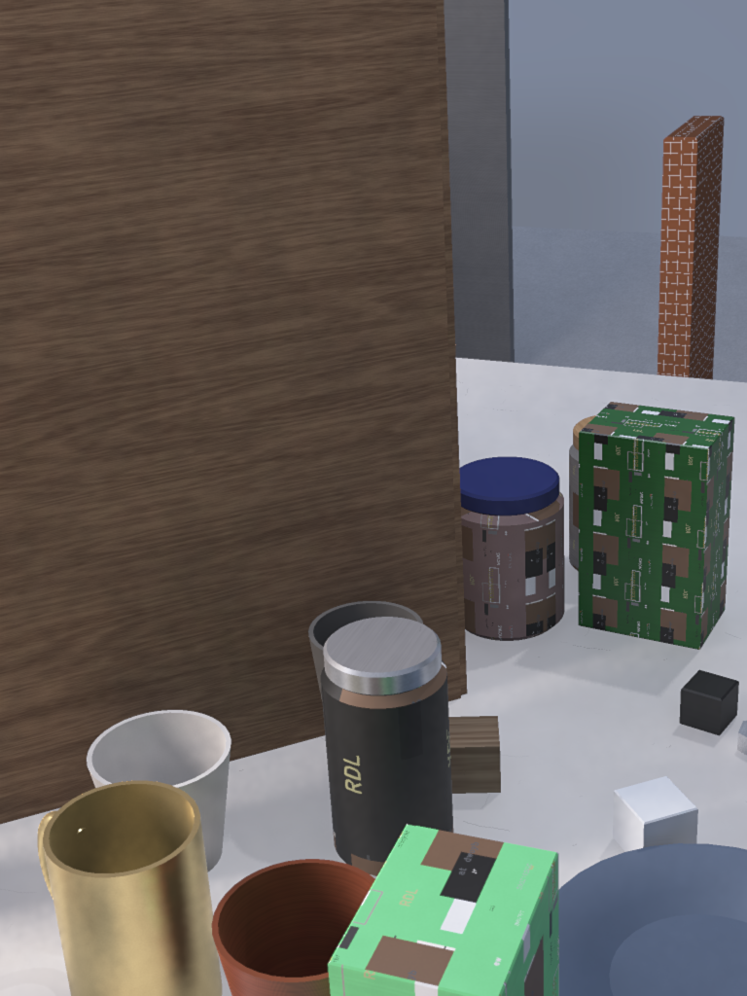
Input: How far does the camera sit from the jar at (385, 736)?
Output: 784 mm.
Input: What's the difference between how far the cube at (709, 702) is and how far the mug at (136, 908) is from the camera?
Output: 257 mm.
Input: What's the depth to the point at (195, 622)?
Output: 901 mm.
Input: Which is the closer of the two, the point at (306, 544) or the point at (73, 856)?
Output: The point at (73, 856).
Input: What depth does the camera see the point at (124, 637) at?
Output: 886 mm.
